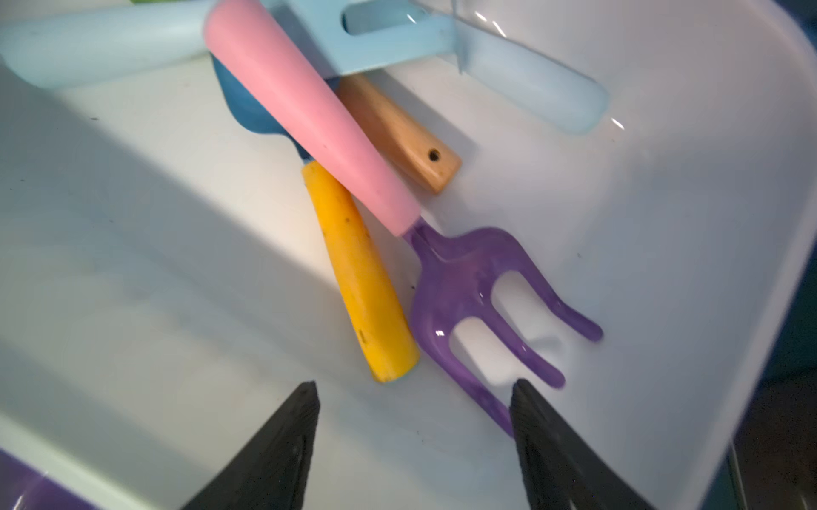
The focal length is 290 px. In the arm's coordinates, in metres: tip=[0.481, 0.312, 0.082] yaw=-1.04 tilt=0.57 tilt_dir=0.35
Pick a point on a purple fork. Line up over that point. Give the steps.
Purple fork: pixel (466, 262)
Where the gripper would land: (399, 370)
Offset right in the picture ≈ 0.035 m
Offset up in the picture ≈ 0.047 m
Picture right, in the arm's axes = (cos(yaw), sin(yaw)) = (cos(-1.04), sin(-1.04)) = (0.506, -0.862)
Picture up, in the arm's axes = (-sin(yaw), cos(yaw)) = (0.862, 0.506)
Move = offset right · picture right + offset up · picture up = 0.035 · (0.506, -0.862) + 0.047 · (0.862, 0.506) = (0.058, -0.006) m
Goal = tip + move = (0.481, 0.312) + (0.058, -0.006) = (0.539, 0.306) m
Distance to move = √(0.058² + (-0.006)²) = 0.058 m
Lined up before the move (within 0.02 m)? 0.058 ≥ 0.02, so no
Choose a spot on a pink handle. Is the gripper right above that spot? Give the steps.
Pink handle: pixel (245, 38)
Where the gripper would land: (399, 370)
Offset right in the picture ≈ -0.058 m
Offset up in the picture ≈ 0.117 m
Picture right, in the arm's axes = (cos(yaw), sin(yaw)) = (cos(-1.04), sin(-1.04)) = (0.506, -0.862)
Picture up, in the arm's axes = (-sin(yaw), cos(yaw)) = (0.862, 0.506)
Move = offset right · picture right + offset up · picture up = -0.058 · (0.506, -0.862) + 0.117 · (0.862, 0.506) = (0.072, 0.109) m
Goal = tip + move = (0.481, 0.312) + (0.072, 0.109) = (0.553, 0.421) m
Distance to move = √(0.072² + 0.109²) = 0.131 m
Lined up (within 0.02 m)? 0.131 ≥ 0.02, so no
